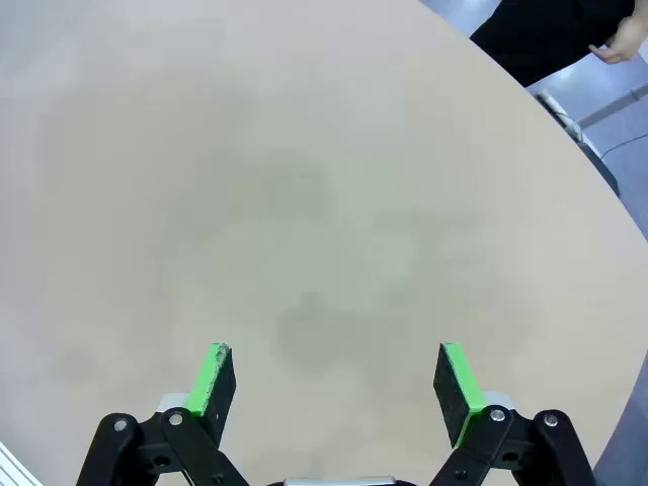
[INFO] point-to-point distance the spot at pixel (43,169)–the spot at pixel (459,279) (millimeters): 360
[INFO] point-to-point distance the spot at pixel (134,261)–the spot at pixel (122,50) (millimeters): 193
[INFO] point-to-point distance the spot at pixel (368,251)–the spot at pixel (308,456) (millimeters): 164
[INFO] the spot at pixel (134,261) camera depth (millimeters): 243
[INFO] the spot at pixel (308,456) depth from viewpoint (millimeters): 248
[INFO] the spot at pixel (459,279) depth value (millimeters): 284
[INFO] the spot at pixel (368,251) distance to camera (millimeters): 273
